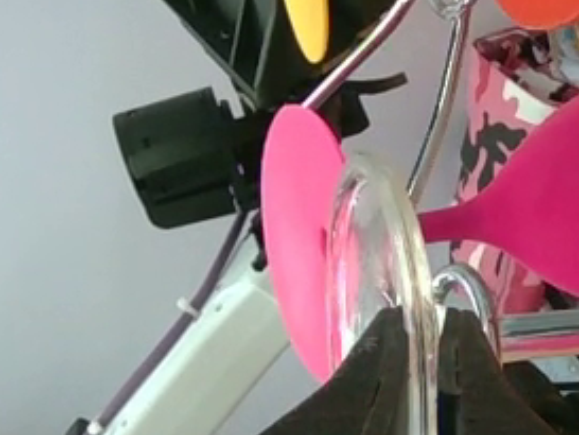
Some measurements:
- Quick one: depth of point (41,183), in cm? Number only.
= 85.3
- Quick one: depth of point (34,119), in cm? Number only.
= 82.6
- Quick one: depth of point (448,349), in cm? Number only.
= 11.6
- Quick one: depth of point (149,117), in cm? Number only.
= 52.3
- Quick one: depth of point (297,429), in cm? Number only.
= 9.3
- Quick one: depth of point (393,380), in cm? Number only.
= 10.6
